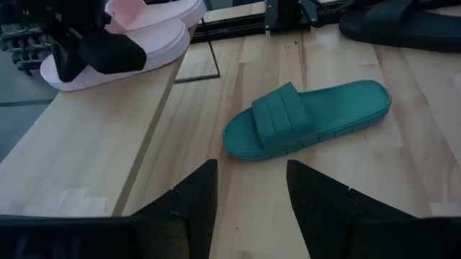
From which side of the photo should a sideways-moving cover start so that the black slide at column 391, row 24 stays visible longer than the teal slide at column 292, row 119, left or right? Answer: Left
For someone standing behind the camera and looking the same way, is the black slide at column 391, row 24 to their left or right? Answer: Right
